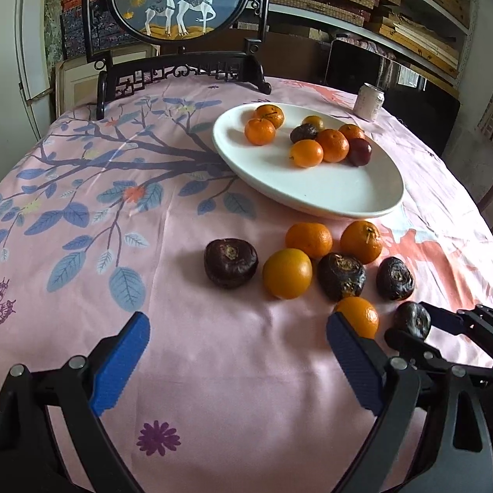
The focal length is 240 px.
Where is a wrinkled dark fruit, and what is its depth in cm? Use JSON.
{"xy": [231, 261], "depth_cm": 17.2}
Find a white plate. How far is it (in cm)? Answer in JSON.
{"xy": [329, 190], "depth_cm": 25.3}
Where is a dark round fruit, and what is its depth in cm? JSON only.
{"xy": [393, 280], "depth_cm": 17.4}
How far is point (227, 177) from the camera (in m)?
0.256
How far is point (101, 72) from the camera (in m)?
0.328
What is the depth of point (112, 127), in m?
0.329
